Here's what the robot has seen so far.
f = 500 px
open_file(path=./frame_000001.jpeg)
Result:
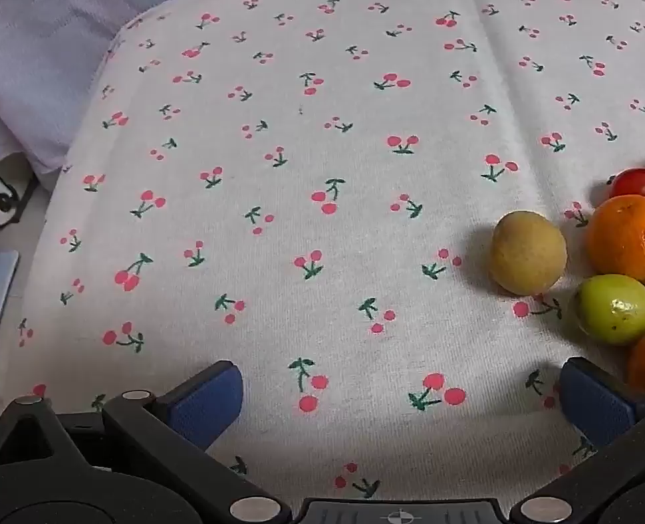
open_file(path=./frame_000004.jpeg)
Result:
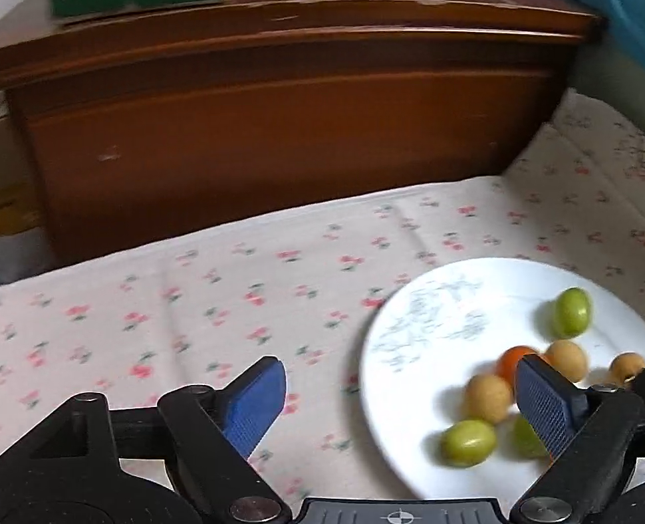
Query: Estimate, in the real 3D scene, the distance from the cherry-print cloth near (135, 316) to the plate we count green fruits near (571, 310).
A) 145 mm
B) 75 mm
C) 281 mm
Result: C)
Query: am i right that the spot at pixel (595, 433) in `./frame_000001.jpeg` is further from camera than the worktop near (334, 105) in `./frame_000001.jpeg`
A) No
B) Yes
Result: A)
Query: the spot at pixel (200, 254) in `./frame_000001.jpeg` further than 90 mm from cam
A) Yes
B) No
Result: A)
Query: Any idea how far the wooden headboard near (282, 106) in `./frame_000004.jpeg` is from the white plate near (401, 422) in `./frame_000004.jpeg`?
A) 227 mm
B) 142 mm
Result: A)
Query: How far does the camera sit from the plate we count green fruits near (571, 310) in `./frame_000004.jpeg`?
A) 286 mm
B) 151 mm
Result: A)
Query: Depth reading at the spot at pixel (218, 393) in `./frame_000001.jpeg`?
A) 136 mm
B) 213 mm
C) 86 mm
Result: A)
